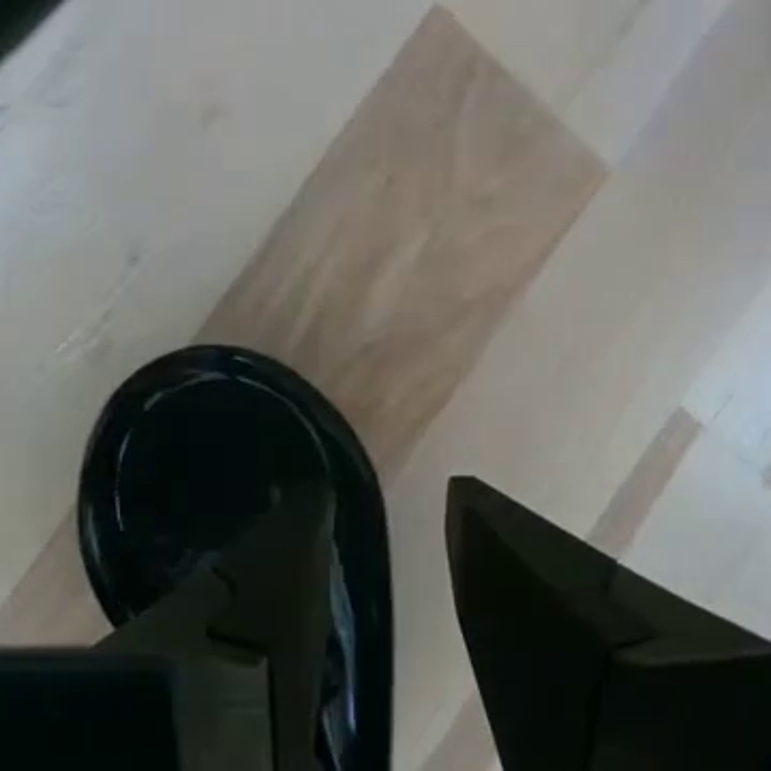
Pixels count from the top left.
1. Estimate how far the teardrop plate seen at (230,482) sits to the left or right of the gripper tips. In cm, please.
Roughly 2.6 centimetres left for the teardrop plate seen at (230,482).
